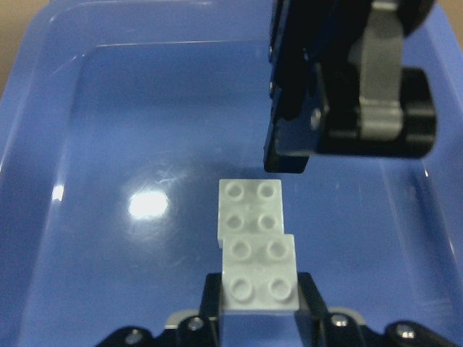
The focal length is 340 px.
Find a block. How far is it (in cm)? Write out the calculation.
Location: (249, 202)
Endpoints: (218, 213), (282, 213)
Size in the image = 282 − 218 = 64 px
True size ≈ 3.1 cm
Depth = focal length × true size / size in the image = 340 × 3.1 / 64 = 16.5 cm
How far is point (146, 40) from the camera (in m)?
0.242
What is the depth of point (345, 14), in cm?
7.6
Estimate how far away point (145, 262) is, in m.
0.177
